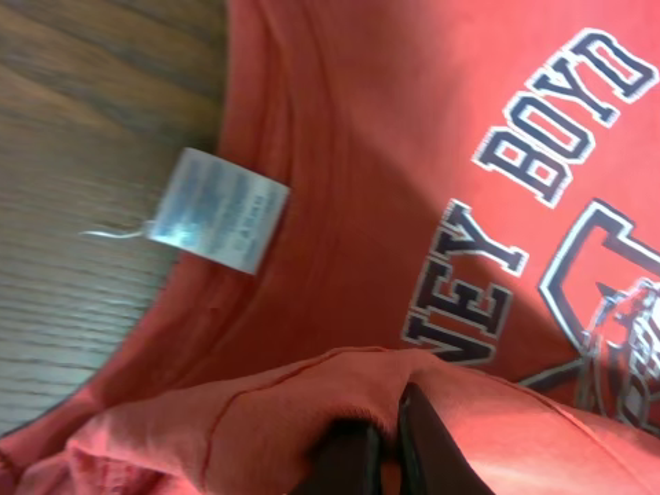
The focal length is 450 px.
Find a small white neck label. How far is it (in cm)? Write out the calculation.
Position in the image: (219, 211)
Edge pixels: (168, 191), (271, 235)
Size in the image = sqrt((271 - 168)^2 + (235 - 191)^2) = 112 px
True size: about 3.6 cm
Distance = focal length * true size / size in the image = 450 * 3.6 / 112 = 14.5 cm
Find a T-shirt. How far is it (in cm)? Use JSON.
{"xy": [553, 226], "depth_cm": 20.0}
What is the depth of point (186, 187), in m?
0.145
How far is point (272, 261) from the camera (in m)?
0.158
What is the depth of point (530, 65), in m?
0.189
